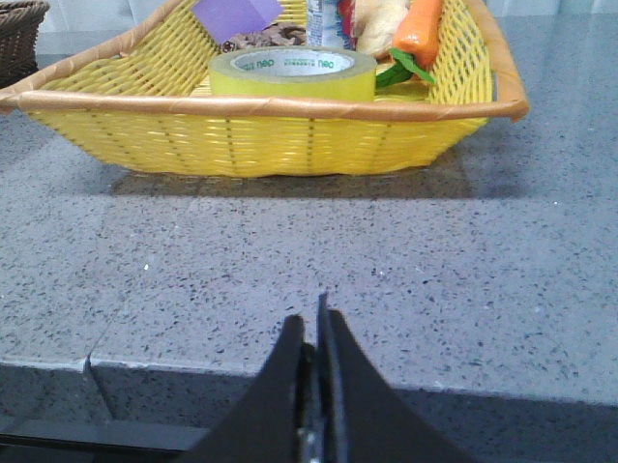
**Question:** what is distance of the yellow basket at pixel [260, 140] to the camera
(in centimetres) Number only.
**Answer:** 27.5

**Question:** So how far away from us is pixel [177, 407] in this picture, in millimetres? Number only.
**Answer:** 198

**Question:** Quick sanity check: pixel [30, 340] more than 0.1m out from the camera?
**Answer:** Yep.

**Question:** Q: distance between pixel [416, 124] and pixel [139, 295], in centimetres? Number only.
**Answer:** 17.0

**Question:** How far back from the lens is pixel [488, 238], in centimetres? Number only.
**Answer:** 24.3

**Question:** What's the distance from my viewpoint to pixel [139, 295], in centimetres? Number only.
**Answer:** 22.2

